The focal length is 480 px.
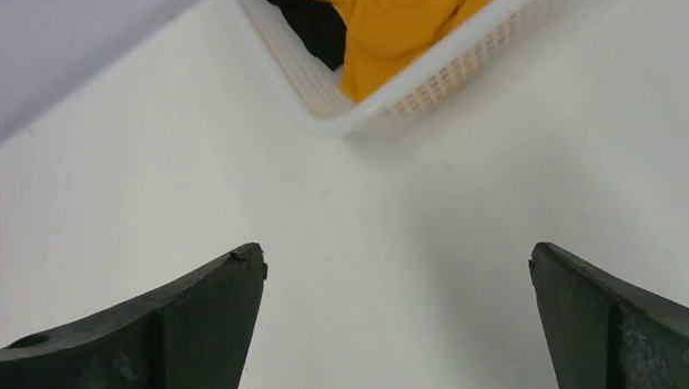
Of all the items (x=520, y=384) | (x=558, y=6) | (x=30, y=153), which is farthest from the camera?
(x=30, y=153)

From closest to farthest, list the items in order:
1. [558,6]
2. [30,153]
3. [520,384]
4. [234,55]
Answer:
[520,384] < [558,6] < [234,55] < [30,153]

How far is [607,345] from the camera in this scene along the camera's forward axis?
3.55 inches

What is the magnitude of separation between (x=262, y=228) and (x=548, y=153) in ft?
0.810

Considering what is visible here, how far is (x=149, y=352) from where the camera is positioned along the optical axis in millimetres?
88

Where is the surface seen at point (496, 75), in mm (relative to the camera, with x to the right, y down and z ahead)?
(122, -95, 373)

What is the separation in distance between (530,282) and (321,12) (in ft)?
0.924

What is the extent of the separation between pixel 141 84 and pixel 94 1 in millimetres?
133

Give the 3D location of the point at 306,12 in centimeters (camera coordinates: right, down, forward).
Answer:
(-3.1, -15.6, 41.7)

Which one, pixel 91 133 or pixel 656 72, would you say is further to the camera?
pixel 91 133

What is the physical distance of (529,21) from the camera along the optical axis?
1.219 feet

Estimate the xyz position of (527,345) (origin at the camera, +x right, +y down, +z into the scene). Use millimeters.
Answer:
(124, 102, 311)

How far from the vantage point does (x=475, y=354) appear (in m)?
0.325

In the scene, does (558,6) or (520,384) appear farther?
(558,6)

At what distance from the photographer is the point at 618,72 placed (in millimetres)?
331

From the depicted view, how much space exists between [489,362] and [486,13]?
0.761 feet

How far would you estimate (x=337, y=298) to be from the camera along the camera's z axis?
38.2 centimetres

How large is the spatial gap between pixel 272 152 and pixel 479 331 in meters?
0.242

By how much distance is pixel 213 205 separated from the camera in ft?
1.515

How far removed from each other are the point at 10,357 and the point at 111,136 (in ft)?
1.751

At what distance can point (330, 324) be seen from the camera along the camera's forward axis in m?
0.379

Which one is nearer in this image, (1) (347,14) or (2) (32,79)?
(1) (347,14)

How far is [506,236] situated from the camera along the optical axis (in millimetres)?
336
